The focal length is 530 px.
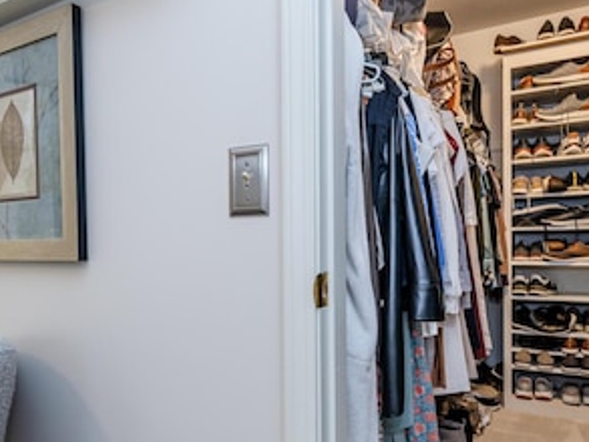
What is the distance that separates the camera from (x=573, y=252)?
3109mm

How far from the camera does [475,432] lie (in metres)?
2.67

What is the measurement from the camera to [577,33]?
3.08m

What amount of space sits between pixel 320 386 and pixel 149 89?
2.06ft

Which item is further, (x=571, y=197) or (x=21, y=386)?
(x=571, y=197)

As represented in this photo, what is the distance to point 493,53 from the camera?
344 cm

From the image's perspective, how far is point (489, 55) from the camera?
11.6 ft

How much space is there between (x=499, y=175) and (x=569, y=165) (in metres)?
0.38

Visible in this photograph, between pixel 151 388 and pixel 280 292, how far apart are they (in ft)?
1.16

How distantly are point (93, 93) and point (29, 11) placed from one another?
28 centimetres

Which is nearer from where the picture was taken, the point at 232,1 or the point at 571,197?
the point at 232,1

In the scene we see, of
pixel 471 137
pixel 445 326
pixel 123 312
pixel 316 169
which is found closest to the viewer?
pixel 316 169

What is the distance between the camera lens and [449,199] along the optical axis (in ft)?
5.42

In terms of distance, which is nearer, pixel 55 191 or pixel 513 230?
pixel 55 191

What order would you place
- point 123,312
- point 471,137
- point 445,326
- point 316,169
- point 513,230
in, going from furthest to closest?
point 513,230
point 471,137
point 445,326
point 123,312
point 316,169

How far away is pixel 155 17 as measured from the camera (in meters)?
0.99

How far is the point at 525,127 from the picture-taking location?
3.27 m

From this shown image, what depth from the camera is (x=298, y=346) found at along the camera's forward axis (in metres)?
0.83

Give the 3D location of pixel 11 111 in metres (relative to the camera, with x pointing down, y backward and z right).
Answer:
(-0.25, -1.16, -0.66)

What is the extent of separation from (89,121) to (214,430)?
669 millimetres

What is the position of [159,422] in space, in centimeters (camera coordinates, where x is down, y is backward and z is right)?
(39, -97, -26)

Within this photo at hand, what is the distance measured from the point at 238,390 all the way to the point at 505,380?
273cm

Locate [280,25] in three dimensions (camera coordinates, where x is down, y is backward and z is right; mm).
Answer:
(-313, -863, -28)
